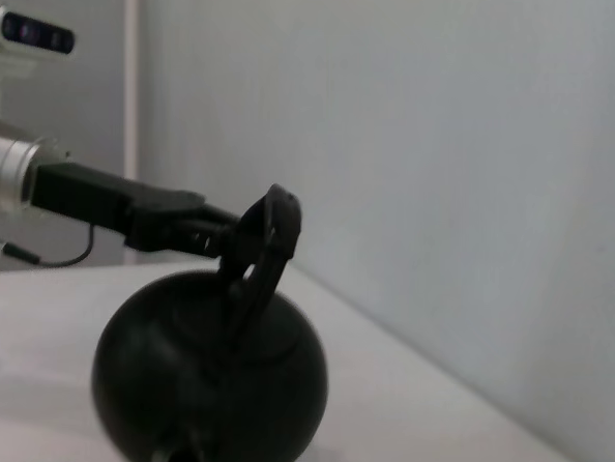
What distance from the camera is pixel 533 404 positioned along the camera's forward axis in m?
0.512

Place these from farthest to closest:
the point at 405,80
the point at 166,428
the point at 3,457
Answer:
1. the point at 405,80
2. the point at 3,457
3. the point at 166,428

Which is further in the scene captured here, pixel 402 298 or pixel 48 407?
pixel 402 298

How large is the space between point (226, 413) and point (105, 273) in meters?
0.497

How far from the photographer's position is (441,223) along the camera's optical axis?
587 millimetres

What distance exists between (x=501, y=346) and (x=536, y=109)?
0.657 feet

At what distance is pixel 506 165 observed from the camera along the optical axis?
0.513 m

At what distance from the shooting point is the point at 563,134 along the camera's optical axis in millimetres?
463

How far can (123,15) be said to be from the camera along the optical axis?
1.119 m

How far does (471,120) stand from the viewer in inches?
21.41

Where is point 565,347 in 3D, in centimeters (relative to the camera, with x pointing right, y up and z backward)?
(19.8, -8.9, -48.2)

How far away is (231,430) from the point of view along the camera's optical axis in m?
0.301

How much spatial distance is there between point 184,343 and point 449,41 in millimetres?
378

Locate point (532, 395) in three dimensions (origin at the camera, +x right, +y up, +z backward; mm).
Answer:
(184, -134, -513)

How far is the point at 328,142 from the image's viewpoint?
2.437ft

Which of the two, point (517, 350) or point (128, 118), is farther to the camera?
point (128, 118)

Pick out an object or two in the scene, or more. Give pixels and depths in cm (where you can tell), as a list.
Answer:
- pale wall (442,142): 57.6 cm
- handle (274,230)
- teapot (209,375): 30.5 cm

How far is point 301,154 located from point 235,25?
0.248 meters
